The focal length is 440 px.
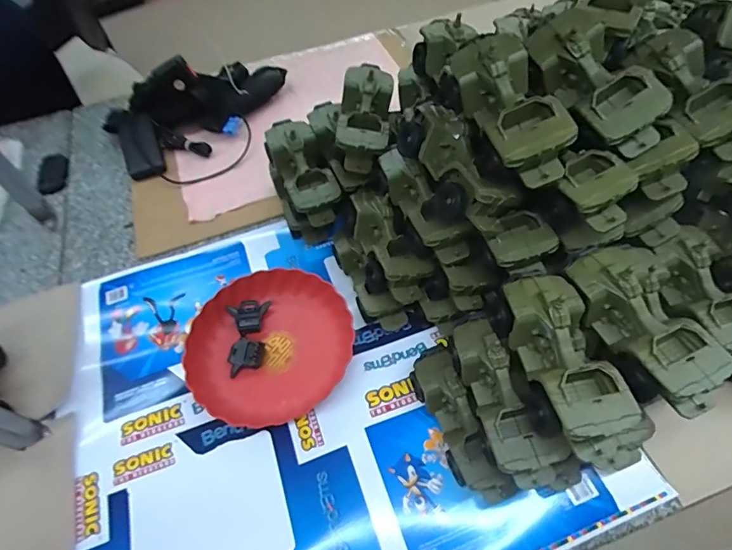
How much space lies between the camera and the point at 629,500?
1.725 ft

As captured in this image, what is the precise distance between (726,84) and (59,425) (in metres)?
0.961

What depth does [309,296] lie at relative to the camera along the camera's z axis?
701 mm

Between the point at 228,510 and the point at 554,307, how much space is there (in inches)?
18.51

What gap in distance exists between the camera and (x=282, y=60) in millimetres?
1082

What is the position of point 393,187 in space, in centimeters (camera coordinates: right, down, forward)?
(3.9, -12.4, 61.3)

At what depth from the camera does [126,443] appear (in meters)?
0.598

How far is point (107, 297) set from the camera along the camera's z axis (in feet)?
2.425

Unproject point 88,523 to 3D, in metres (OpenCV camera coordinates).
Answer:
(-0.350, 0.312, 0.549)

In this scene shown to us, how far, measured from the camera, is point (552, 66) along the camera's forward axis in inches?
20.01

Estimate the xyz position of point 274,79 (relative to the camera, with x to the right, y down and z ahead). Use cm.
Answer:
(-21.0, -44.7, 99.7)

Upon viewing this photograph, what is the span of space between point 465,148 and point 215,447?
1.694 ft

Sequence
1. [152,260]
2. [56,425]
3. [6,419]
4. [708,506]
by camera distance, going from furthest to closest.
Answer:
[708,506] → [152,260] → [56,425] → [6,419]

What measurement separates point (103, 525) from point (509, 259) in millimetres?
601

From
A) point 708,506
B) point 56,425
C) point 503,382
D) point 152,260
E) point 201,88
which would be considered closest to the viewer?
point 503,382

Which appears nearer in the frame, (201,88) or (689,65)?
(689,65)

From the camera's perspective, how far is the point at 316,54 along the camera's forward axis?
3.609 feet

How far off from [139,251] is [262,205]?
23.2cm

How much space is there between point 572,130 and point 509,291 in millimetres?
174

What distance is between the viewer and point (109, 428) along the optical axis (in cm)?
61.7

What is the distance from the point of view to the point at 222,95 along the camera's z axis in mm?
924

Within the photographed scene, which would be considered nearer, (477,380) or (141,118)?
(477,380)

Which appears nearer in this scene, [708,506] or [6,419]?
[6,419]
